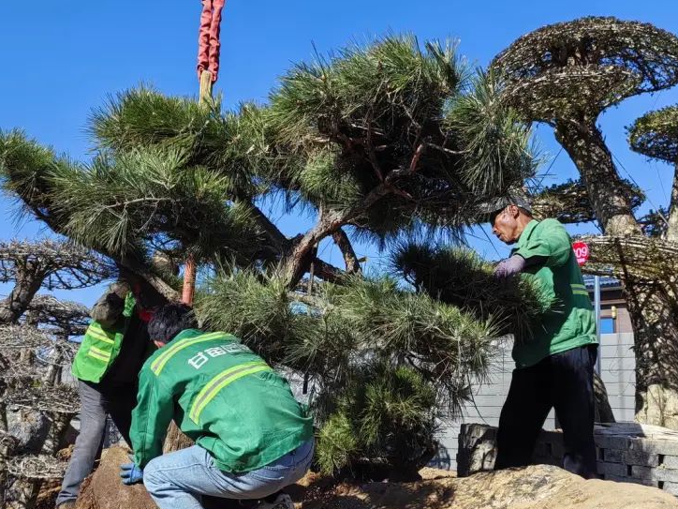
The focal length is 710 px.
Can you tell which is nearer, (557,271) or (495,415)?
(557,271)

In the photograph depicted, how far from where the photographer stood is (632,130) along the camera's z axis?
711 cm

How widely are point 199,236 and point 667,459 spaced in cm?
287

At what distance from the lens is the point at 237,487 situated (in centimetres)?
235

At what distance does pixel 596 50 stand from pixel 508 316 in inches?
179

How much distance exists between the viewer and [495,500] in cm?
286

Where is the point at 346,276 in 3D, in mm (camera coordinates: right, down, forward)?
(36, 103, 3249)

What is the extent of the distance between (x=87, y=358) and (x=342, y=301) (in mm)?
1438

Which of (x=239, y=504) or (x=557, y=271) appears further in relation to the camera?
(x=557, y=271)

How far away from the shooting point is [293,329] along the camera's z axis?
2.95 meters

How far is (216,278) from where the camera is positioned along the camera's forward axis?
2.97 metres

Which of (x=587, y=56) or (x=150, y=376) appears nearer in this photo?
(x=150, y=376)

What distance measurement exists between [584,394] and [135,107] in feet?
8.27

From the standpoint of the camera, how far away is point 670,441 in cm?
410

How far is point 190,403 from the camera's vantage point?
7.91 feet

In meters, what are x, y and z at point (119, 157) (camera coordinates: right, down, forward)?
(-0.96, -0.43, 3.07)

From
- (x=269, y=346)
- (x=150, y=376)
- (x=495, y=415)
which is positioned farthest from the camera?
(x=495, y=415)

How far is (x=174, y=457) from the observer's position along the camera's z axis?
95.4 inches

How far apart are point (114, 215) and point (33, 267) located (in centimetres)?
184

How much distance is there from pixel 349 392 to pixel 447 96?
1415 mm

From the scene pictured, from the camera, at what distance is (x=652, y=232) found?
8.22m

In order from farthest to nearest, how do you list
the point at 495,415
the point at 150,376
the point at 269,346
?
1. the point at 495,415
2. the point at 269,346
3. the point at 150,376

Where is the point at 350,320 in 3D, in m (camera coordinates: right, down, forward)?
(0.05, 0.26, 2.82)
